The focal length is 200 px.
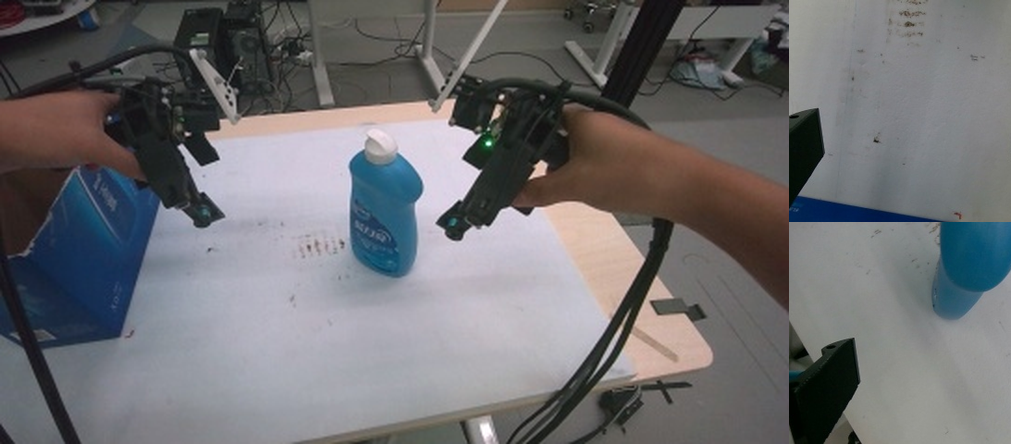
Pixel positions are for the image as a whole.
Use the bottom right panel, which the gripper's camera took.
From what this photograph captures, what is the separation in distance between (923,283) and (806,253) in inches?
6.45

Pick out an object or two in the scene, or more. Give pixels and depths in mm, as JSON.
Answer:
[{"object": "blue bottle", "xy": [975, 264], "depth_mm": 110}]

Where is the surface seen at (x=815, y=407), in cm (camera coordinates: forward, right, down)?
(7.1, -2.7, 2.5)

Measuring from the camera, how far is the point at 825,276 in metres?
0.288

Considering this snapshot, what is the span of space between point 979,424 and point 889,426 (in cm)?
11.6

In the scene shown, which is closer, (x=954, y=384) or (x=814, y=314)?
(x=954, y=384)

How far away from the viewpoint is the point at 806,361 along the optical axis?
0.446 m

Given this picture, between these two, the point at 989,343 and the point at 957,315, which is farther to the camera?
the point at 989,343

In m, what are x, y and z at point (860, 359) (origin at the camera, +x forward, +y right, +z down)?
(0.273, -0.050, 0.034)

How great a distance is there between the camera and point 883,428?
0.263 meters

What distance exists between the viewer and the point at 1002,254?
0.105m

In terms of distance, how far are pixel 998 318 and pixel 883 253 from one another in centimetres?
18.0

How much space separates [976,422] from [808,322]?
256 millimetres

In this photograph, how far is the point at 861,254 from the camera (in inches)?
11.21

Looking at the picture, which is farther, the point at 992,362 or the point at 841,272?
the point at 841,272

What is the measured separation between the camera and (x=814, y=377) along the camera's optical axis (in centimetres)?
7.1

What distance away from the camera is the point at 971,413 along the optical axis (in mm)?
251

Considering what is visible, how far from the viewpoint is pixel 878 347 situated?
0.892 ft
